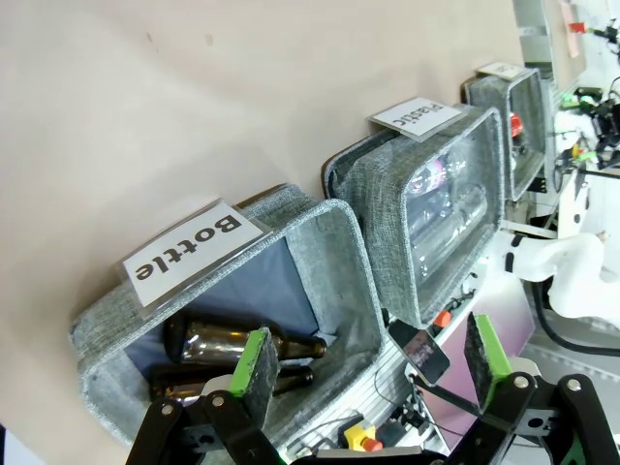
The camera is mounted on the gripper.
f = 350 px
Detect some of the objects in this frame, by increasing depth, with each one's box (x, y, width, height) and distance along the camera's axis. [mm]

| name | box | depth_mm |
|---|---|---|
| brown glass bottle | [149, 364, 165, 41] | 293 |
| brown glass bottle | [165, 313, 161, 51] | 296 |
| gray fabric bin | [323, 106, 181, 222] | 351 |
| gray fabric bin | [71, 185, 313, 263] | 387 |
| clear plastic bottle | [407, 147, 60, 51] | 445 |
| clear plastic bottle | [406, 184, 46, 53] | 513 |
| clear plastic bottle | [410, 185, 77, 100] | 521 |
| black smartphone | [388, 320, 62, 66] | 673 |
| gray fabric bin | [463, 70, 89, 132] | 675 |

